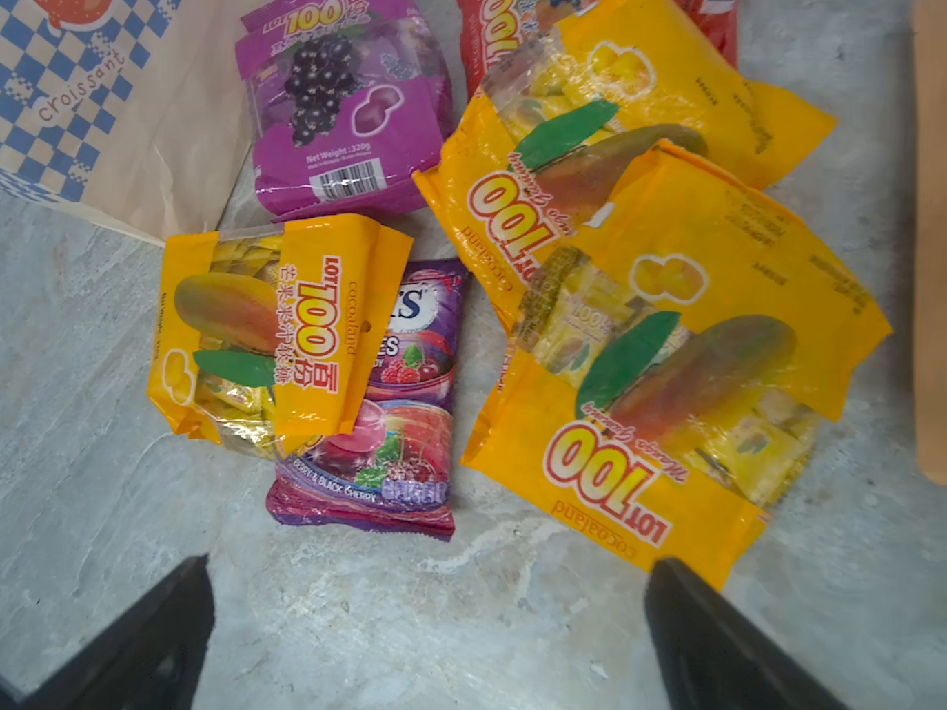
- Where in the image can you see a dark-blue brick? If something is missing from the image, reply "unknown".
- unknown
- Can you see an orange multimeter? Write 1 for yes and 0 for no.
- 0
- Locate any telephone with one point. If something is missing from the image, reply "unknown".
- unknown
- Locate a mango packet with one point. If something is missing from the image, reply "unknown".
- (x=269, y=329)
